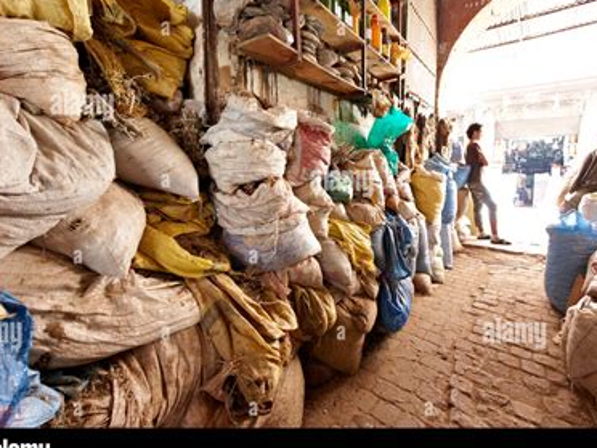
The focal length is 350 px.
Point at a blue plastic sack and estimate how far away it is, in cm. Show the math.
Pixel: (568, 256)
Edge pixels: (554, 307), (580, 212)
Apparent span = √((580 − 554)² + (307 − 212)²) = 98 px
Real span ≈ 80.4 cm
Depth = focal length × real span ÷ apparent span = 350 × 80.4 ÷ 98 = 287.1 cm
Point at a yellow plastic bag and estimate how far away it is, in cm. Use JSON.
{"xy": [145, 34], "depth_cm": 162.8}
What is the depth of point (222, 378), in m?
1.472
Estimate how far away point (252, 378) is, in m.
1.477
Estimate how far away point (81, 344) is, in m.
1.211
